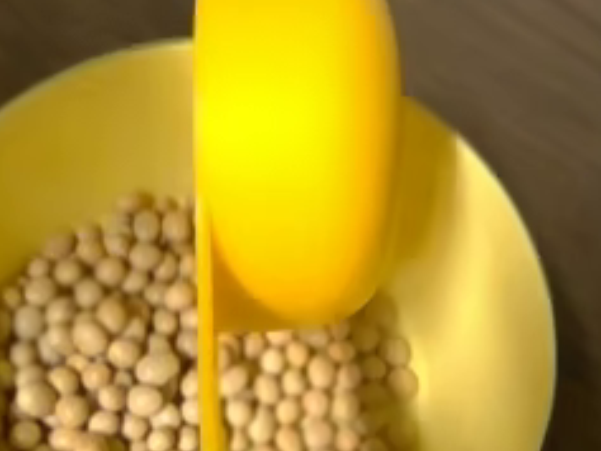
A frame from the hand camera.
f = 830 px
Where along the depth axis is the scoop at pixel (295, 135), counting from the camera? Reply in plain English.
The scoop at pixel (295, 135) lies at roughly 4.7 in from the camera.

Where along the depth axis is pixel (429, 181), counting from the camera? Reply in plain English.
Pixel (429, 181) lies at roughly 6.7 in from the camera.

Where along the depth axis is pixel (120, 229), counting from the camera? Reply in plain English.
Pixel (120, 229) lies at roughly 7.4 in from the camera.

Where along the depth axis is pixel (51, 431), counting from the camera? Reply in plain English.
Pixel (51, 431) lies at roughly 6.3 in from the camera.

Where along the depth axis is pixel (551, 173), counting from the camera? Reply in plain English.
Pixel (551, 173) lies at roughly 10.8 in from the camera.

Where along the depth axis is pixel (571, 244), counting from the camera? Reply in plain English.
Pixel (571, 244) lies at roughly 10.3 in from the camera.

